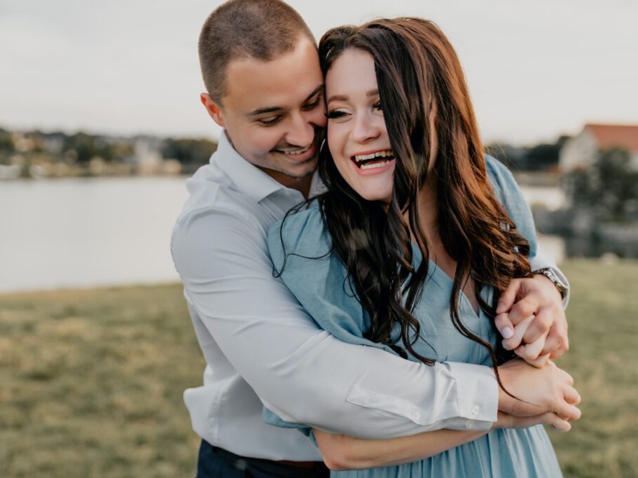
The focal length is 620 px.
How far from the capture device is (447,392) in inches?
58.9

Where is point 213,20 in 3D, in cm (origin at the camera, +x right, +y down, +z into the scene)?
(-35, -73, 208)

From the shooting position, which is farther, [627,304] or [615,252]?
[615,252]

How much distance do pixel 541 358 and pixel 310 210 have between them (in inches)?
29.1

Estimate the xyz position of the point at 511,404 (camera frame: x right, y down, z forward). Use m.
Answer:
(0.49, 0.42, 1.57)

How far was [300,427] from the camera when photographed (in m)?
1.58

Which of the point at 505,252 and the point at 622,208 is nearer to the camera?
the point at 505,252

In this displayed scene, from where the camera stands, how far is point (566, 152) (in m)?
60.2

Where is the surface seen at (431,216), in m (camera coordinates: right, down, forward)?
(0.32, -0.06, 1.79)

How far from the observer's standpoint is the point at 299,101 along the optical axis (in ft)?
6.20

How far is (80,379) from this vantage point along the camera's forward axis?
5326 millimetres

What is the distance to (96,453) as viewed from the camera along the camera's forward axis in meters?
4.18

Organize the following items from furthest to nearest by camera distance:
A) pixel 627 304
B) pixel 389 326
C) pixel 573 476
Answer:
pixel 627 304 → pixel 573 476 → pixel 389 326

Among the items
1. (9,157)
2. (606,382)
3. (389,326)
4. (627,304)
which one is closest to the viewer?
(389,326)

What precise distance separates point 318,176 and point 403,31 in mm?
534

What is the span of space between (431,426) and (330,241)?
0.52 metres

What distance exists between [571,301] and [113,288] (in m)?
7.03

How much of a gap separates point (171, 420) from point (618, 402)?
11.6 ft

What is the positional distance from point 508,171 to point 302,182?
68cm

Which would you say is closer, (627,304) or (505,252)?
(505,252)

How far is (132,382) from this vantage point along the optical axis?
5.28 m

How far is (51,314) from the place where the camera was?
7.14 metres

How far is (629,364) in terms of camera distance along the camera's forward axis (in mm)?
5822
